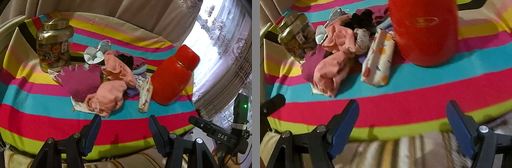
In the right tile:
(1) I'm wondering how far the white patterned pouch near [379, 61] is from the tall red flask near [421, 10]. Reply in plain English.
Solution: Roughly 0.132 m.
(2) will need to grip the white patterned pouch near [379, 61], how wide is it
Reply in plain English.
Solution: It's about 0.050 m across.
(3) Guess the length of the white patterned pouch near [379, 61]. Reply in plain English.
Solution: My estimate is 0.119 m.
